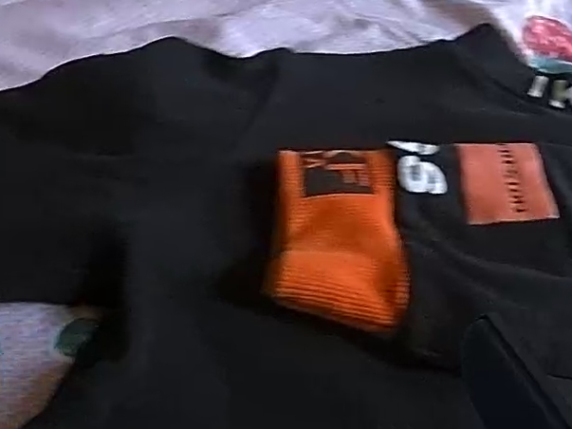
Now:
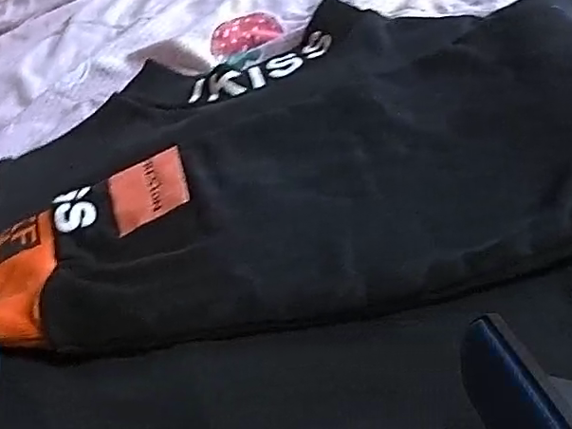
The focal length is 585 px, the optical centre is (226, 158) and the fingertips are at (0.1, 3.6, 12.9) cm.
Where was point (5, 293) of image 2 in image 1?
[318, 241]
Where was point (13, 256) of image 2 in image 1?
[333, 194]
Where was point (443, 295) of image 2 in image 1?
out of view
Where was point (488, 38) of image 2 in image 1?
out of view
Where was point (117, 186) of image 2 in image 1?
[468, 160]
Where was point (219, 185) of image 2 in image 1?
out of view
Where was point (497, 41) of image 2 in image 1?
out of view
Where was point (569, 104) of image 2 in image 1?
out of view
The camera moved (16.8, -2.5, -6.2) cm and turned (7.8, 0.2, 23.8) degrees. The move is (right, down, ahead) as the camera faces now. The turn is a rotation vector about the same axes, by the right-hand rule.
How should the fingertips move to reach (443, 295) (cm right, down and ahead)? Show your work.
Match in image 1: out of view, so can't triangulate
Depth by eye ≈ 20.5 cm
Right of the camera ≈ 8.2 cm
Down from the camera ≈ 5.1 cm
Offset = (right, down, depth) − fingertips = (8.2, 5.1, 20.5) − (0.1, 3.6, 12.9) = (8.1, 1.5, 7.6) cm
Between the fingers? no
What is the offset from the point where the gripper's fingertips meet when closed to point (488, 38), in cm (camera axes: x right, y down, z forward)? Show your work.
Match in image 1: out of view, so can't triangulate
Depth by eye ≈ 28.6 cm
Right of the camera ≈ 14.0 cm
Down from the camera ≈ -6.4 cm
Offset = (right, down, depth) − fingertips = (14.0, -6.4, 28.6) − (0.1, 3.6, 12.9) = (13.9, -10.0, 15.7) cm
Between the fingers? no
